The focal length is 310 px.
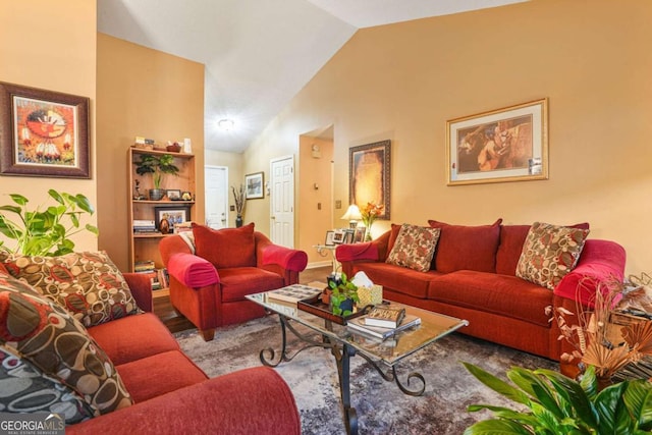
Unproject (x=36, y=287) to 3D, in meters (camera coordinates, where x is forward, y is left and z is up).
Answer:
(1.42, 1.31, -0.32)

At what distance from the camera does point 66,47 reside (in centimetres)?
254

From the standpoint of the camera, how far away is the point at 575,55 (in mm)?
2584

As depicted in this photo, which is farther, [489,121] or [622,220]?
[489,121]

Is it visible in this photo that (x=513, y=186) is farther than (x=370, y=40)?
No

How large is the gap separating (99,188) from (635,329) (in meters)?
4.32

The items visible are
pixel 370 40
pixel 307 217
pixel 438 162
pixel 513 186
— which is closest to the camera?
pixel 513 186

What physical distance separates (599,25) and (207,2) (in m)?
3.56

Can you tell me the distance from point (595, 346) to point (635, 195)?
227cm

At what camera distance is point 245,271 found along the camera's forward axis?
9.22 ft

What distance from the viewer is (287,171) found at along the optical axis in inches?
219

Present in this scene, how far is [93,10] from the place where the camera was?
265cm

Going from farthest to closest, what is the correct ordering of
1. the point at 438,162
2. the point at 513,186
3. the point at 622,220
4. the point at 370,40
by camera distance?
1. the point at 370,40
2. the point at 438,162
3. the point at 513,186
4. the point at 622,220

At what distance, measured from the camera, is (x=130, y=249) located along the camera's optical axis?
363cm

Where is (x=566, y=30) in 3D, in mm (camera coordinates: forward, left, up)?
(2619, -2010, 1564)

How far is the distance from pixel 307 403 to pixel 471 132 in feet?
9.58

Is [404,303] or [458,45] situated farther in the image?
[458,45]

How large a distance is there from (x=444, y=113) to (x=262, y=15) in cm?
237

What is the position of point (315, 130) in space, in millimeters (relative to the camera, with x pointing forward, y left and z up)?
(5117, 174, 1412)

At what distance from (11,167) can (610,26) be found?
4707 mm

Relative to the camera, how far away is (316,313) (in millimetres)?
1709

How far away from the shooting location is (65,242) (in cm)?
204

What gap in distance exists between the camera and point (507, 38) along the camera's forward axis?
2951 millimetres
